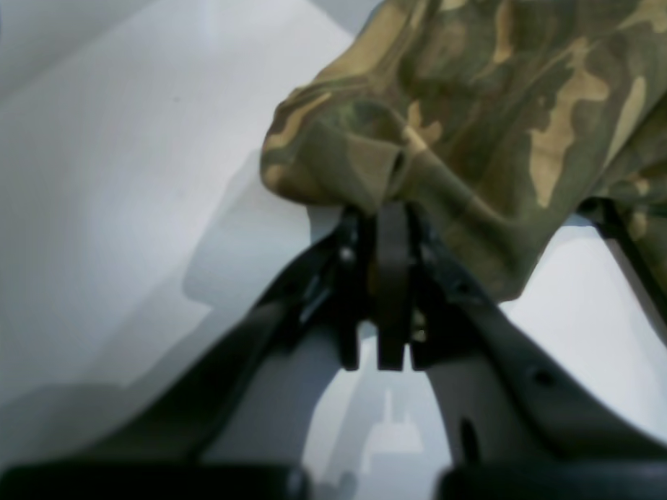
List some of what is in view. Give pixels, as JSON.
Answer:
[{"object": "t-shirt", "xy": [525, 116]}]

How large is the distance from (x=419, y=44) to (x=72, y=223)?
19.8 cm

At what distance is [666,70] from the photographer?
164 mm

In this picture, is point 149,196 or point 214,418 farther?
point 149,196

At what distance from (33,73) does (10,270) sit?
0.11 m

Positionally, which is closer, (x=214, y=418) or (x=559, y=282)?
(x=214, y=418)

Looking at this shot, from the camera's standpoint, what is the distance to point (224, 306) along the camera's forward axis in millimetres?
206

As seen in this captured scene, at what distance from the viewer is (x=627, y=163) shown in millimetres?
181

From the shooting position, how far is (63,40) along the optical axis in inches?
9.58

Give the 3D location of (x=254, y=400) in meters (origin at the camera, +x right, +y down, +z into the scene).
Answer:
(-0.012, 0.024, 0.064)

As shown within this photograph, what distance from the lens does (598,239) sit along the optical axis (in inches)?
8.37

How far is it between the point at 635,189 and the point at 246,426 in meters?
0.21

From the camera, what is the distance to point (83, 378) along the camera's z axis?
0.20 meters

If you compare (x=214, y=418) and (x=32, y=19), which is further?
(x=32, y=19)

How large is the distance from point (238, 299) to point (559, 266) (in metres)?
0.18

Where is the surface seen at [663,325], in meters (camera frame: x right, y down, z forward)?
(0.188, 0.043, 0.202)

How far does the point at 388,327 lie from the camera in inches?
3.96

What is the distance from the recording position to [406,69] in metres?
0.19
